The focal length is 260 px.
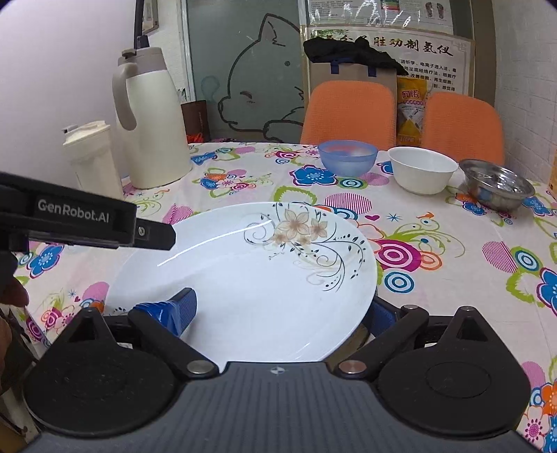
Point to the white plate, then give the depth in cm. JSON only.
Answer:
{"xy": [251, 279], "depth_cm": 17.4}

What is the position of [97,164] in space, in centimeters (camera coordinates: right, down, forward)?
(-27.7, -9.6, 31.8)

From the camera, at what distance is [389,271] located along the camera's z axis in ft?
0.727

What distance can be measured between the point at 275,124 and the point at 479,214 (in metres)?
1.456

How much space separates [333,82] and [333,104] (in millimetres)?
93

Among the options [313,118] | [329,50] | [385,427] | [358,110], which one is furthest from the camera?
[329,50]

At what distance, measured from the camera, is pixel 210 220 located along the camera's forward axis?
20.1 cm

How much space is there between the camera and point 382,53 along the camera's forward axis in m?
1.035

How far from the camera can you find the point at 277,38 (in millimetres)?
1239

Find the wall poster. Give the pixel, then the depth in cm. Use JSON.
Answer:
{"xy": [411, 49], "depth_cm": 98.0}

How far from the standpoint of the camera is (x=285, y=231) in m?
0.199

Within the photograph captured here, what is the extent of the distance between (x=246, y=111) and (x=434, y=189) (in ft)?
4.938

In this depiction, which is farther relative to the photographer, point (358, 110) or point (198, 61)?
point (198, 61)

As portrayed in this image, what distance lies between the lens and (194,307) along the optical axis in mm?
132

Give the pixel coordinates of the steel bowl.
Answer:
(498, 188)

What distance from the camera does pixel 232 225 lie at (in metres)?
0.205

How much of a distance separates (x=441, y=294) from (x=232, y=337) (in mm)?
176

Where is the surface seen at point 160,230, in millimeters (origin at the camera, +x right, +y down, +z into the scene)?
(-74, 1, 150)

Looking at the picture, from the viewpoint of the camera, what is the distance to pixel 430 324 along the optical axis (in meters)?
0.080

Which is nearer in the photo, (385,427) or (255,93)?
(385,427)
